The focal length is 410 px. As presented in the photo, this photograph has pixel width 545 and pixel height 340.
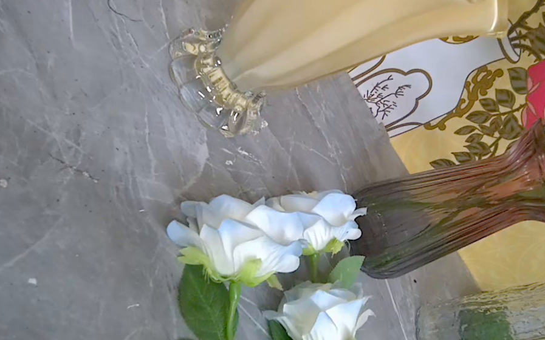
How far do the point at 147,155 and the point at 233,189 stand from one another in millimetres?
76

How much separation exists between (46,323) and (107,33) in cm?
18.7

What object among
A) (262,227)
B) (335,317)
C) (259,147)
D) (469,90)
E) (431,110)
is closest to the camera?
(262,227)

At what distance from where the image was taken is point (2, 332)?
0.209 meters

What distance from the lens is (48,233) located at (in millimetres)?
239

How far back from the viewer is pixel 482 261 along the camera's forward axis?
726 millimetres

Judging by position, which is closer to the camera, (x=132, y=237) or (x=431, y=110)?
(x=132, y=237)

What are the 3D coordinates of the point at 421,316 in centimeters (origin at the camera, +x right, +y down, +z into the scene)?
(19.4, 17.8, 49.5)

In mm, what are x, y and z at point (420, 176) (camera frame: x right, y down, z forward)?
(157, 7, 412)

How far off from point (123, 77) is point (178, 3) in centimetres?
10.3

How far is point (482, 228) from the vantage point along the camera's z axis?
36.7cm

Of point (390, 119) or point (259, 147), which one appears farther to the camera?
point (390, 119)

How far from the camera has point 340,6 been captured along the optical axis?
0.249m

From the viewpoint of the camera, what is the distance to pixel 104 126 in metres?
0.286

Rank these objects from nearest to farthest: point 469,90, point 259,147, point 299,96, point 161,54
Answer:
1. point 161,54
2. point 259,147
3. point 299,96
4. point 469,90

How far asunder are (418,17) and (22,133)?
231 mm

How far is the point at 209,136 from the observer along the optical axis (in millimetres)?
348

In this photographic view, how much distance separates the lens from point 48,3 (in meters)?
0.289

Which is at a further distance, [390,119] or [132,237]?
[390,119]

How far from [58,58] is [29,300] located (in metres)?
0.139

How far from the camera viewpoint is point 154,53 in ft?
1.106

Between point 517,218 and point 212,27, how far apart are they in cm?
32.7

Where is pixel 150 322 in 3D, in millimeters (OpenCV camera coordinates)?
(-73, 89, 260)
